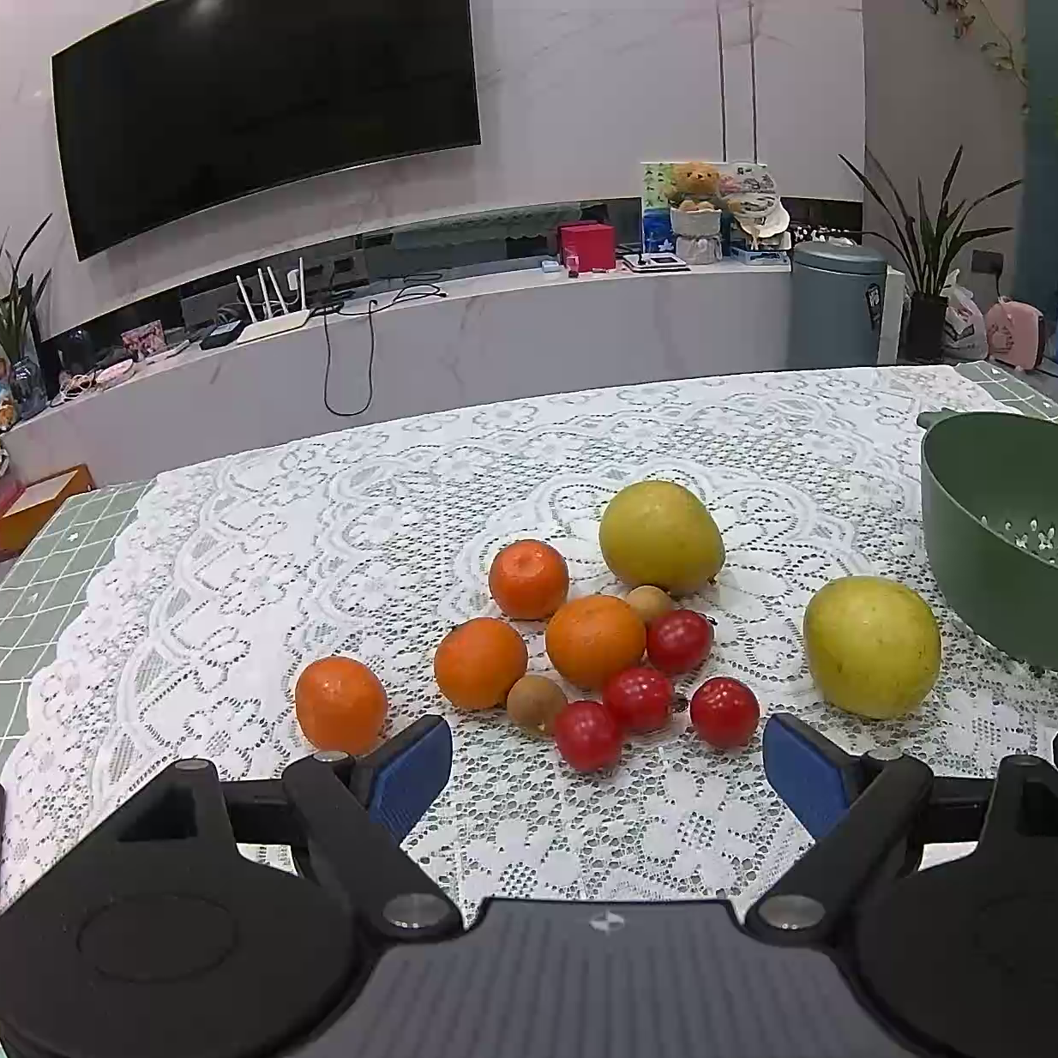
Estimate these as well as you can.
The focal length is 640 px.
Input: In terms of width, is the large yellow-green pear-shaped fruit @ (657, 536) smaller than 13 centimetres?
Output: yes
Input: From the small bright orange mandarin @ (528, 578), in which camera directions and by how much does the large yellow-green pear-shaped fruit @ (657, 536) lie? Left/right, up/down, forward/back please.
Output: right by 6.7 centimetres, up by 2.2 centimetres and back by 0.5 centimetres
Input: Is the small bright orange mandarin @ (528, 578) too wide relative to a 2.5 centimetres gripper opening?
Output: yes
